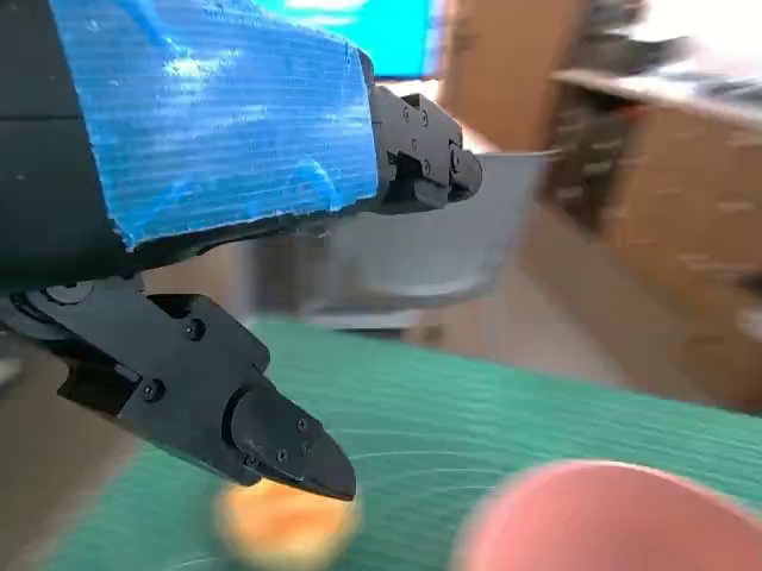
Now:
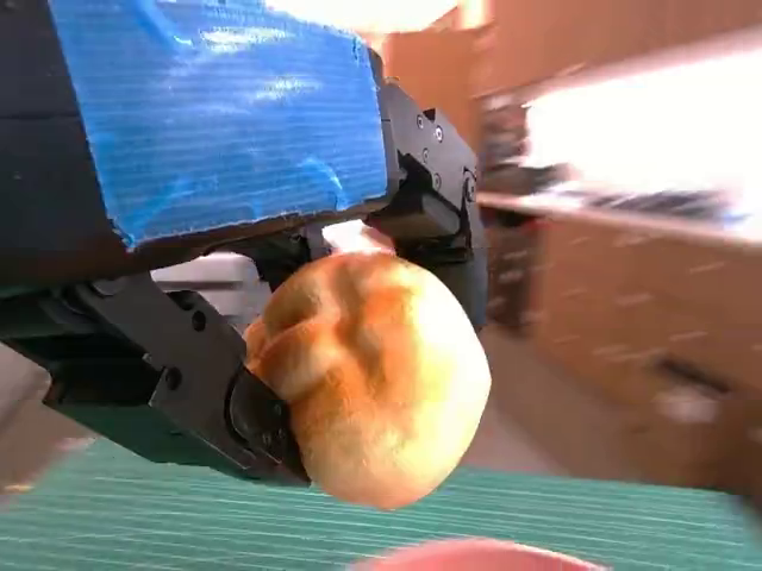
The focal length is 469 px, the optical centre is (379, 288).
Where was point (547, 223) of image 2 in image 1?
[649, 111]
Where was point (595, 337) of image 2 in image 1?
[680, 242]
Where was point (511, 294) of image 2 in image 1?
[592, 187]
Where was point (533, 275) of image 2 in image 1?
[622, 169]
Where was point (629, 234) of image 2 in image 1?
[747, 133]
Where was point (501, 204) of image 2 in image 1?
[597, 84]
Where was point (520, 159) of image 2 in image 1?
[631, 30]
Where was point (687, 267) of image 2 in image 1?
out of view
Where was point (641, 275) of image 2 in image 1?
[750, 180]
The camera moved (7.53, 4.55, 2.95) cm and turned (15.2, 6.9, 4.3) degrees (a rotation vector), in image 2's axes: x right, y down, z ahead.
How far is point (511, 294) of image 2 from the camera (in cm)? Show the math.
Same point in image 1: (592, 187)
Lens distortion: small
Without the rotation = (592, 187) rotated by (-15.2, -6.9, -4.3) degrees = (520, 302)
Shift in x = 520 - 511 = 9 px, too small to triangulate
Depth by eye ~ 275.9 cm
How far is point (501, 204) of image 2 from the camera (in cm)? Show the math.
Same point in image 1: (597, 84)
Lens distortion: small
Without the rotation = (597, 84) rotated by (-15.2, -6.9, -4.3) degrees = (509, 213)
Shift in y = 213 - 204 = 9 px, too small to triangulate
Depth by eye ~ 288.0 cm
